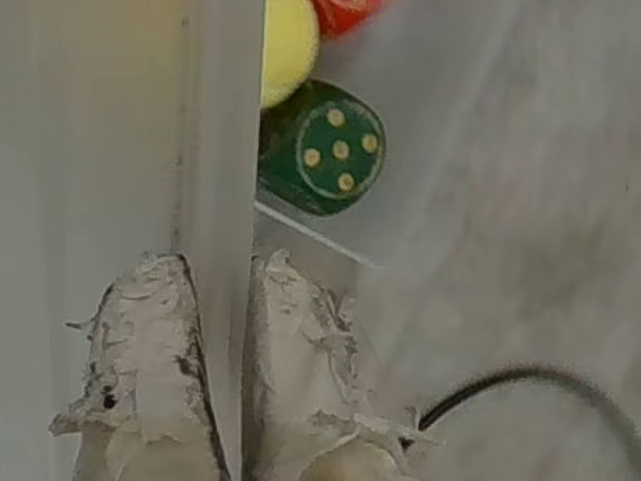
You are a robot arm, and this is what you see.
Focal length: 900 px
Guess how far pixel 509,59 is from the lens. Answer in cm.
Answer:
56.4 cm
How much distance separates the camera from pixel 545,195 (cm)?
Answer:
57.7 cm
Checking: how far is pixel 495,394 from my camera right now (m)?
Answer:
0.571 m
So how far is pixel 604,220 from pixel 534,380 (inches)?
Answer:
4.2 in
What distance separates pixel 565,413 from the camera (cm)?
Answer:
59.5 cm
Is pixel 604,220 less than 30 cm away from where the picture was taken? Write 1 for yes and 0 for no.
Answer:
0
